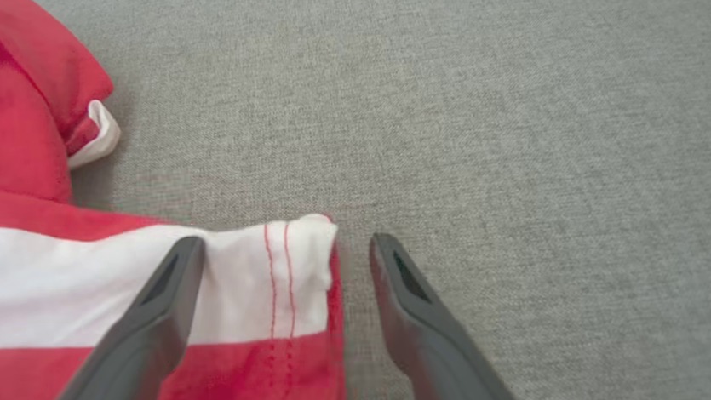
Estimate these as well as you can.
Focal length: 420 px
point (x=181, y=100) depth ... 0.171 metres.
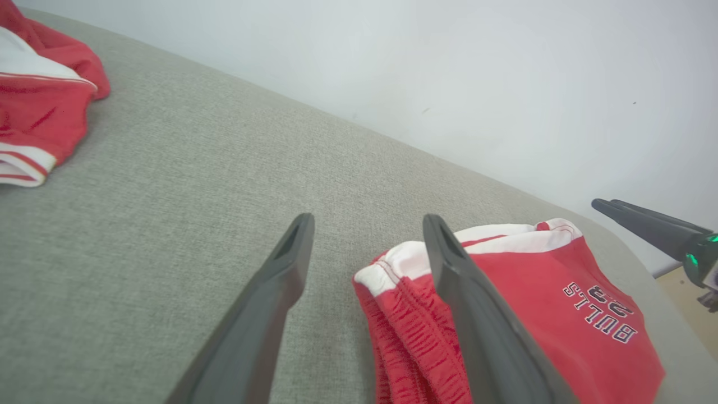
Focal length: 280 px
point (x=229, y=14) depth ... 0.386 metres.
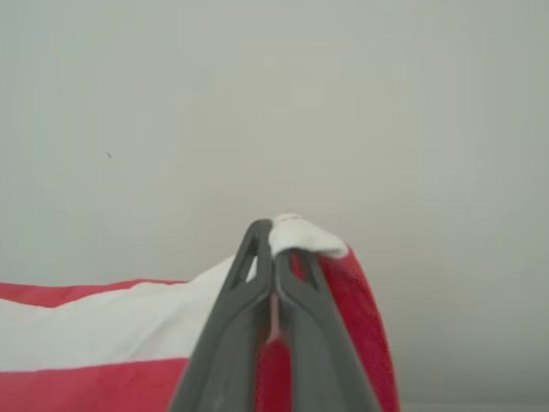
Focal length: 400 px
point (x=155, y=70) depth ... 0.429 metres.
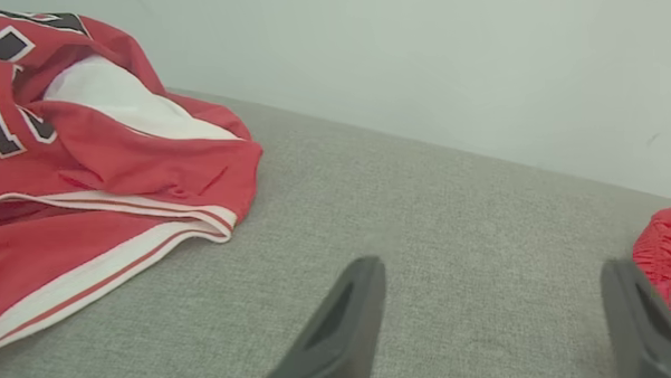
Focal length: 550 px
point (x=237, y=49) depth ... 0.644 metres.
